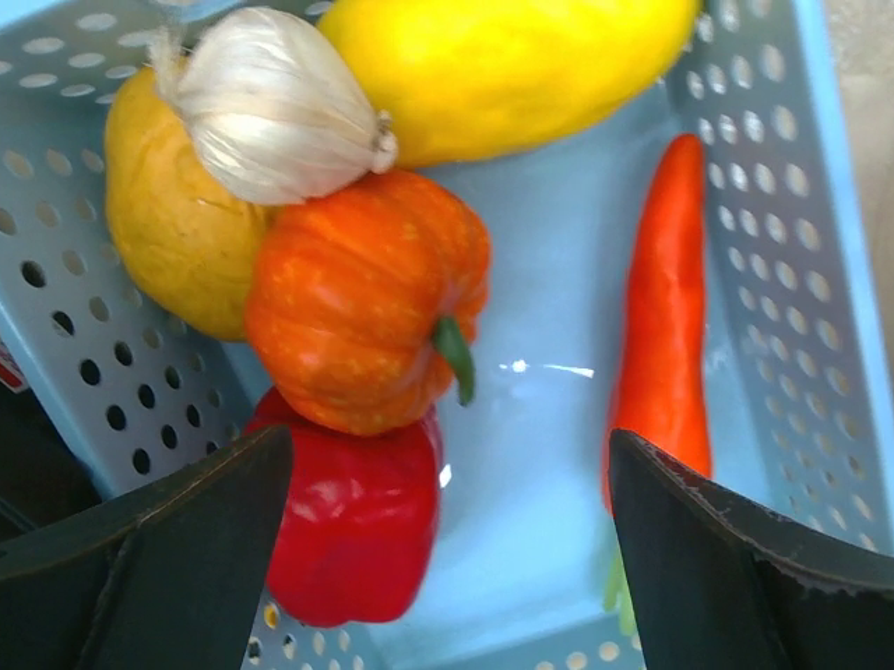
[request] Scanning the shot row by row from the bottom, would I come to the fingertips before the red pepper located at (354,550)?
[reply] no
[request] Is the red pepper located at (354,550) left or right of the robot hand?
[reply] left
